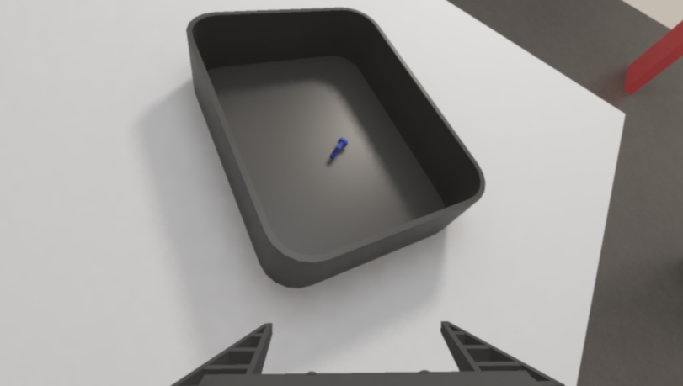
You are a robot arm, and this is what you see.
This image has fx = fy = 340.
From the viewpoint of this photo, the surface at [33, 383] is 22.9 cm away.
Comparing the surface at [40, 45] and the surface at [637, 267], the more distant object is the surface at [637, 267].
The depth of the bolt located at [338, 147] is 38.5 cm.
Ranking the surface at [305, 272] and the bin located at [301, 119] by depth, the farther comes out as the bin located at [301, 119].
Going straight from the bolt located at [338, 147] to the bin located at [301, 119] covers 5.9 cm.
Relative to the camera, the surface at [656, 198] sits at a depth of 200.1 cm.
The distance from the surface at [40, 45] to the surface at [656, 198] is 270.8 cm.
